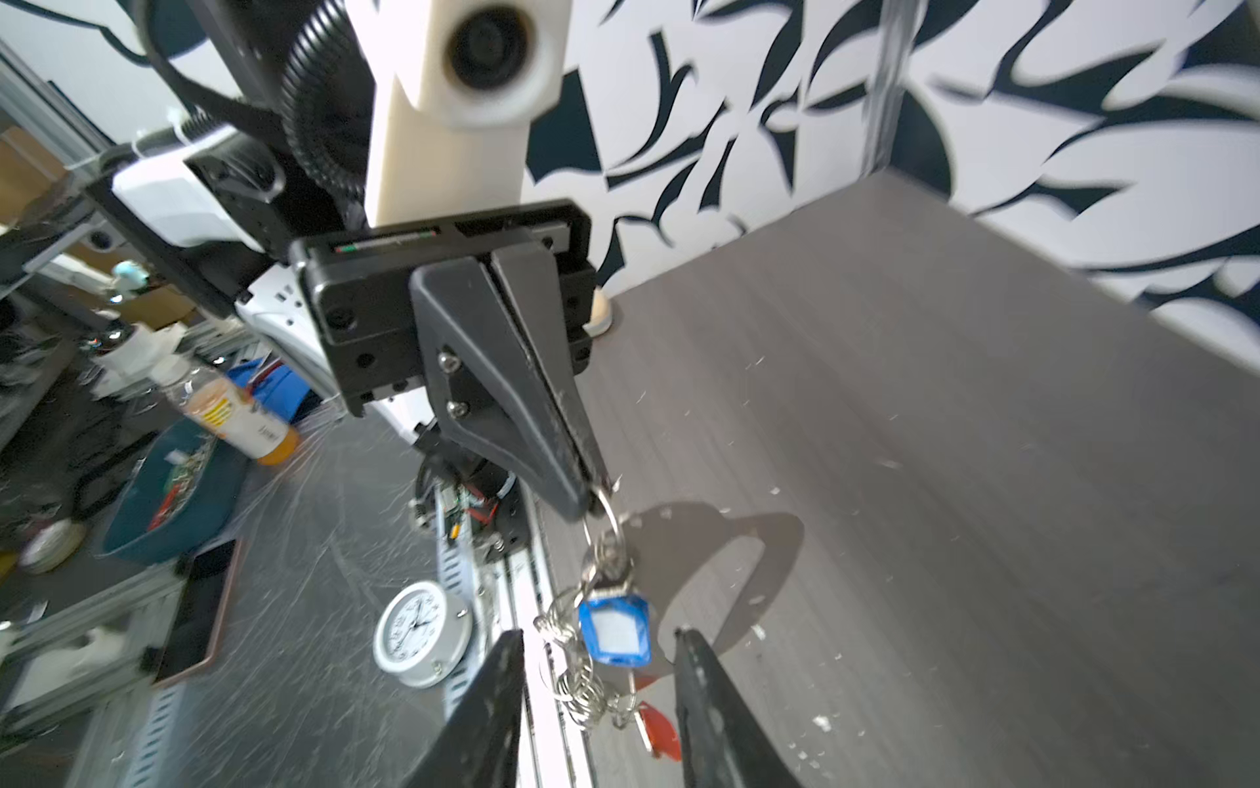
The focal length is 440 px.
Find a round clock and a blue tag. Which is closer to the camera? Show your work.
Round clock: at (426, 622), depth: about 44.5 cm
Blue tag: at (610, 649), depth: about 13.2 cm
Compare the depths: 13.2 < 44.5
Closer to the camera: blue tag
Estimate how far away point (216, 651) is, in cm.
53.7
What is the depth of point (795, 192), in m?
0.797
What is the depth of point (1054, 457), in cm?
42.0
